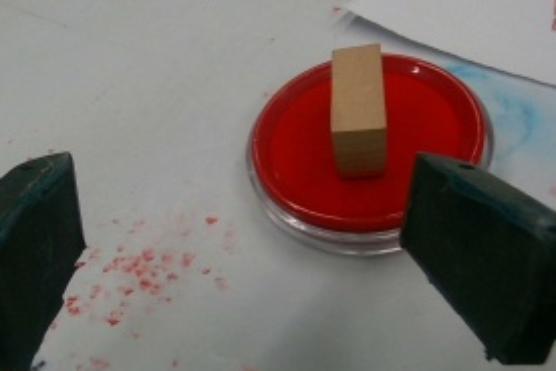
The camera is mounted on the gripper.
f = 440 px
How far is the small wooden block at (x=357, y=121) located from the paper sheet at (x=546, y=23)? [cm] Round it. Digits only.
11

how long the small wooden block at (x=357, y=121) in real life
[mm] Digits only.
40

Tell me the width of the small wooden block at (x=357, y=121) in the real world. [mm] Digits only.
14

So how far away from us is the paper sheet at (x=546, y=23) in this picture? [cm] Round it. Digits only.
17

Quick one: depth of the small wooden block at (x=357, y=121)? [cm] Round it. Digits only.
12

